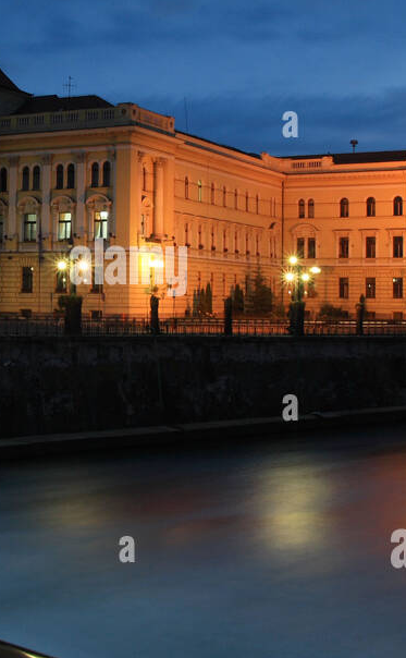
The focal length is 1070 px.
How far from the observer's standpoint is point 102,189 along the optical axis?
2770 inches

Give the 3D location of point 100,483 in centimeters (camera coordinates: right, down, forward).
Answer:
(-230, 345, 2401)

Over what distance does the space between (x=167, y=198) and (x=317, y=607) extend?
60.0 meters

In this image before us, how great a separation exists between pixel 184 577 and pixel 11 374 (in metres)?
14.4

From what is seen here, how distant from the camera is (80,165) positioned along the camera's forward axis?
7130 cm

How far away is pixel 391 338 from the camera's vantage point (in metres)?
43.9

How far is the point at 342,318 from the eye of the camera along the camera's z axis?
244 ft

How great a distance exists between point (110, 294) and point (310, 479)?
1722 inches

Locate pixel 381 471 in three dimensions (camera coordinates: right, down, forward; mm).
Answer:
(4591, 3665, 28177)

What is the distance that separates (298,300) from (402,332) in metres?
8.51

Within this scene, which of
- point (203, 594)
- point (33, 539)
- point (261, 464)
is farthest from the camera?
point (261, 464)

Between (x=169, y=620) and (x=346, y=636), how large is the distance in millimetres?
2134

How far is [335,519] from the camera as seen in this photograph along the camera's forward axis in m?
20.9

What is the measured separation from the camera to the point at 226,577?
51.5 ft

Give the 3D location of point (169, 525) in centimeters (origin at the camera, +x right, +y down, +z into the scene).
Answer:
(-62, 355, 1946)

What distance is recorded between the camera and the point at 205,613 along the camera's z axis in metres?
13.5

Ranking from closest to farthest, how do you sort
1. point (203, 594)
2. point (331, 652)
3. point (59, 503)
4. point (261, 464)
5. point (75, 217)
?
1. point (331, 652)
2. point (203, 594)
3. point (59, 503)
4. point (261, 464)
5. point (75, 217)

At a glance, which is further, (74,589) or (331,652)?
(74,589)

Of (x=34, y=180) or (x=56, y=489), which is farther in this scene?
(x=34, y=180)

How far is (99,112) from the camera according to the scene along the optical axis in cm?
7049

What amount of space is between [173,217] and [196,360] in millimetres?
40755

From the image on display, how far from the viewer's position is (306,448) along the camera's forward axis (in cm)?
3239

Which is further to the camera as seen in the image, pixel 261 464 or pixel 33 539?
pixel 261 464
